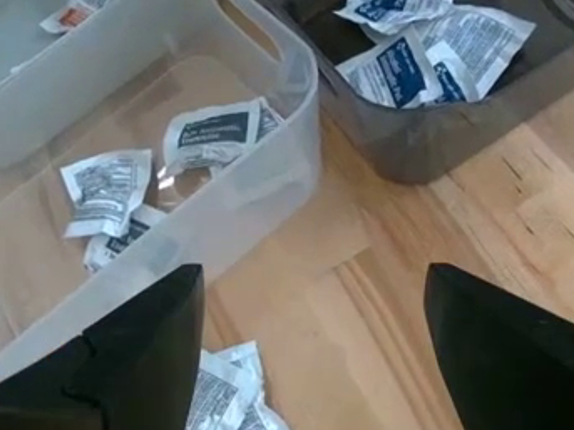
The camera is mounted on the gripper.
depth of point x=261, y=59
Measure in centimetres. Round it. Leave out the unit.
25
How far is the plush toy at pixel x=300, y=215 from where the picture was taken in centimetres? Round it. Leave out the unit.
plush toy not visible
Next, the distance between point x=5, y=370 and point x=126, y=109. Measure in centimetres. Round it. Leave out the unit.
17
